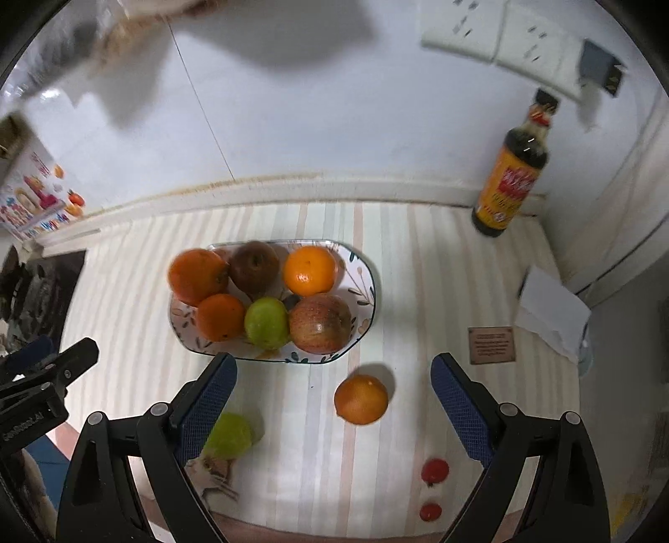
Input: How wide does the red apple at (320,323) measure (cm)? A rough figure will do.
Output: 6 cm
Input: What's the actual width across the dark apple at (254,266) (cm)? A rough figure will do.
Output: 6 cm
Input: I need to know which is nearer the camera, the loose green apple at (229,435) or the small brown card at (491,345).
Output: the loose green apple
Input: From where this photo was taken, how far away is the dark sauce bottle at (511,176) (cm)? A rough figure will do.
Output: 24 cm
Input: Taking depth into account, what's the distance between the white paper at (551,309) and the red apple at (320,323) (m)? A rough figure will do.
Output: 0.32 m
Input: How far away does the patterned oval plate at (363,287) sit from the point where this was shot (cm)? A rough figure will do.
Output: 30 cm
